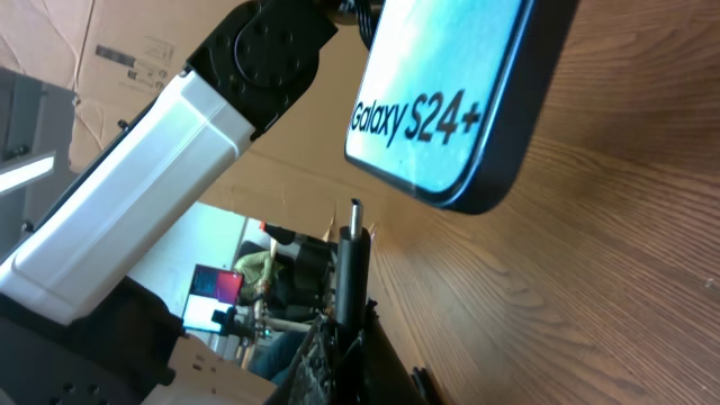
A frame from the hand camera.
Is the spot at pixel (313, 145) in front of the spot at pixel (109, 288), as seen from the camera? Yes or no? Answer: No
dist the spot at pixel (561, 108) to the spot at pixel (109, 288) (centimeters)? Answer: 48.3
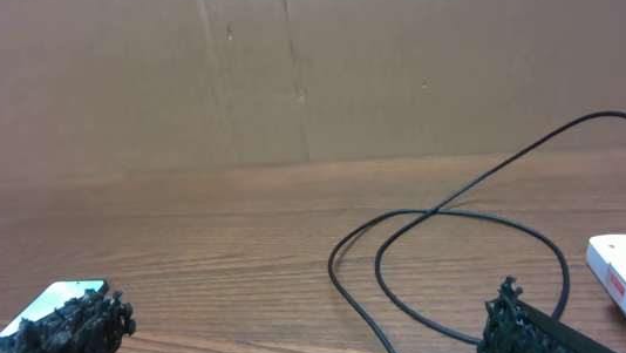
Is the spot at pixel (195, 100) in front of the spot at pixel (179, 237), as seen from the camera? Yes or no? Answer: No
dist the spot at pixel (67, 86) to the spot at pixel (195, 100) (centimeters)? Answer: 26.3
